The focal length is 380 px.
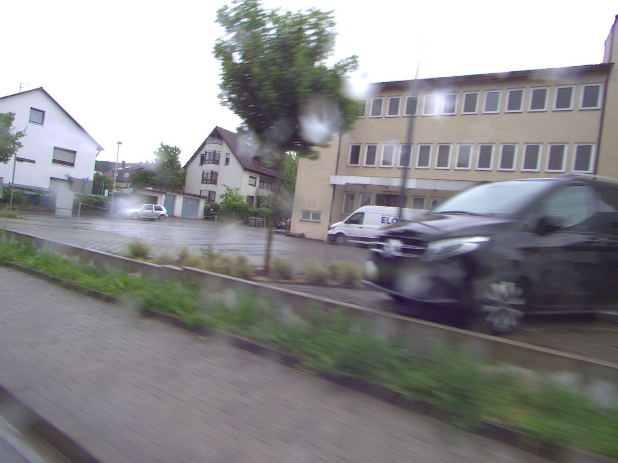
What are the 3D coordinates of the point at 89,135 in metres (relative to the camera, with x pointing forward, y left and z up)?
(36.37, 20.72, 8.74)

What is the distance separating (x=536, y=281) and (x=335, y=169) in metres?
22.9

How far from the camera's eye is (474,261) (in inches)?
150

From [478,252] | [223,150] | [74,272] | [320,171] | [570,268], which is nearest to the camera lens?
[478,252]

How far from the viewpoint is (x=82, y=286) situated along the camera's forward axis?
20.0 feet

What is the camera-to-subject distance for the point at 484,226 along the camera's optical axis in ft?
12.9

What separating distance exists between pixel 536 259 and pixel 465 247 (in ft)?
2.73

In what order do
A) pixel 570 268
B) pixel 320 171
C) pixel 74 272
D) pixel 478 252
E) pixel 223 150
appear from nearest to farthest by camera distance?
pixel 478 252, pixel 570 268, pixel 74 272, pixel 320 171, pixel 223 150

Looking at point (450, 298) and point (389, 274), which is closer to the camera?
point (450, 298)

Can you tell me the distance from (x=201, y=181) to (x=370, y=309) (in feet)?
180

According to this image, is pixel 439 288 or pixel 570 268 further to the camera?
pixel 570 268

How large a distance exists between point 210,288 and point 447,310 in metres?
3.21

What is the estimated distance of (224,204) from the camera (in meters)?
51.8

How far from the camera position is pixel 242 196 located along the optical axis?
158 feet

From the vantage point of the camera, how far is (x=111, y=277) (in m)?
6.26

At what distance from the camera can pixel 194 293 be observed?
5496 millimetres

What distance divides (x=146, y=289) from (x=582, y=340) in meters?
5.57

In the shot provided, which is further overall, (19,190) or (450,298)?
(19,190)

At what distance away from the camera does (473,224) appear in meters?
3.97

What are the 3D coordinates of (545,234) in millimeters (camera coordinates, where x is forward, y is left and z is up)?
(4187, -2612, -29)

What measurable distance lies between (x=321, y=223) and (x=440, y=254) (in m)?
22.6

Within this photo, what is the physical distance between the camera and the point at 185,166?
192ft

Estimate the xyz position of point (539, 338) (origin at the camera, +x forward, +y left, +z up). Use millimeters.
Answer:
(4165, -2547, -1137)
